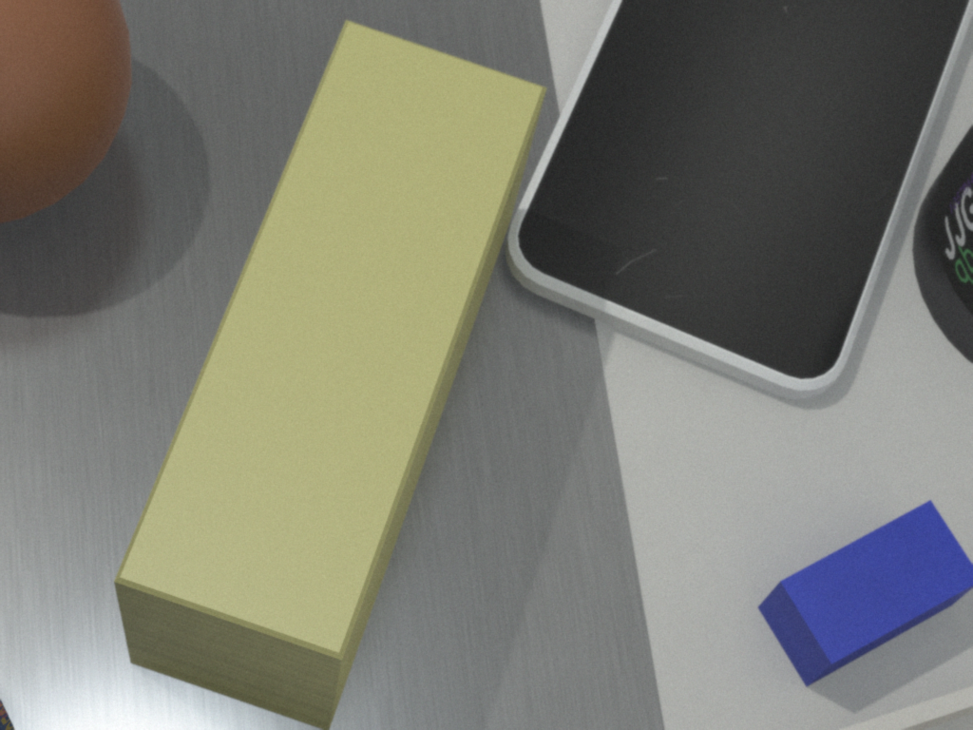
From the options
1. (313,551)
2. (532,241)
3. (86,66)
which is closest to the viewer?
(313,551)

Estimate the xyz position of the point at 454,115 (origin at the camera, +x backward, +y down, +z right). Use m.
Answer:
(-0.386, -0.048, -0.006)

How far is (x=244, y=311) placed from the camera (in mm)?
366

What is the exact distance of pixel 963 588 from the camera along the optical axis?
404mm

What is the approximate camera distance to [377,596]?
41.0 cm

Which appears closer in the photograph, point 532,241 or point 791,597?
point 791,597

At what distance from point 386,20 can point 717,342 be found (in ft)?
0.35

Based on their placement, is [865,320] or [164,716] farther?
[865,320]

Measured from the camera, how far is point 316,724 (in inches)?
15.55

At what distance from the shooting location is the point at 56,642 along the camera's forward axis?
15.70 inches

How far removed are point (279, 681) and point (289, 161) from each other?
9.7cm

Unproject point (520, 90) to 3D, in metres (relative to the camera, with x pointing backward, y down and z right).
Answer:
(-0.390, -0.053, 0.006)

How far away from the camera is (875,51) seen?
0.46 meters

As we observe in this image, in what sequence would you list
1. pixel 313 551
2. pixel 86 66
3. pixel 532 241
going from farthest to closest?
pixel 532 241, pixel 86 66, pixel 313 551

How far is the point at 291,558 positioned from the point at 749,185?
0.15m

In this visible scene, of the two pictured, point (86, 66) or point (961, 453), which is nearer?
point (86, 66)

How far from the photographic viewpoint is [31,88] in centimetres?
38.2

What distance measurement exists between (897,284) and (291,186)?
0.15 metres

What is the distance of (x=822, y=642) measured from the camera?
0.40 metres

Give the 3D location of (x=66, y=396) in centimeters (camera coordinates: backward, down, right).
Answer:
(-41.8, 0.7, -8.7)

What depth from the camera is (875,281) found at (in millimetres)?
442

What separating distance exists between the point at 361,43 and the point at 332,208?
0.119 ft
